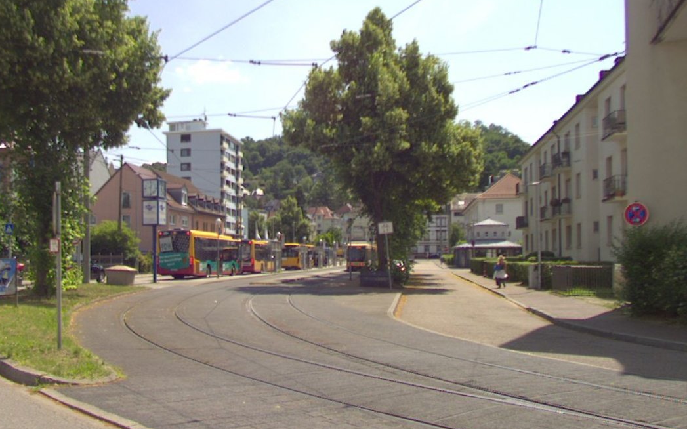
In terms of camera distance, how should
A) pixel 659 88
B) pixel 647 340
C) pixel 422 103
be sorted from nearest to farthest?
pixel 647 340, pixel 659 88, pixel 422 103

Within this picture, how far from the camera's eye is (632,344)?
13026 mm

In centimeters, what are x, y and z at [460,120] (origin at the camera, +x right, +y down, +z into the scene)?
(576, -464, 3499)

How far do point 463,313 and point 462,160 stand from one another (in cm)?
1422

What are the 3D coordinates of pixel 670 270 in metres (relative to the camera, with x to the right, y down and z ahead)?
(7.17, 1.25, 16.01)

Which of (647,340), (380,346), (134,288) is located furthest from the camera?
(134,288)

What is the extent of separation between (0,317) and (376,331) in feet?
25.3

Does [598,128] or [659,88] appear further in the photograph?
[598,128]

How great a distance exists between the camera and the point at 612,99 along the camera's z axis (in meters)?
34.7

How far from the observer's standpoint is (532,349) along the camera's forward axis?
38.1ft

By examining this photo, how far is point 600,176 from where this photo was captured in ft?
130

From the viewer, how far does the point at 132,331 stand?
12.7 m

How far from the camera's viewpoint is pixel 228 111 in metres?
19.0

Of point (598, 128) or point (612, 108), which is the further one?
point (598, 128)

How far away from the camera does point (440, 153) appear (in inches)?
1284

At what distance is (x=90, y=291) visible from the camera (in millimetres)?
23082

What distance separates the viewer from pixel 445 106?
33503 millimetres

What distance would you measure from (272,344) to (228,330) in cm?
226

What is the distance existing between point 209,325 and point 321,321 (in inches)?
105

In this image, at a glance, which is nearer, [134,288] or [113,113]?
[113,113]

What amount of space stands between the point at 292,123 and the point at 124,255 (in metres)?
24.9

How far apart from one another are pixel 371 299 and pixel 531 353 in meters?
12.6

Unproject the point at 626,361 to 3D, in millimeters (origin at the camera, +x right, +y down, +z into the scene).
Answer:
(4145, 2141, 10526)
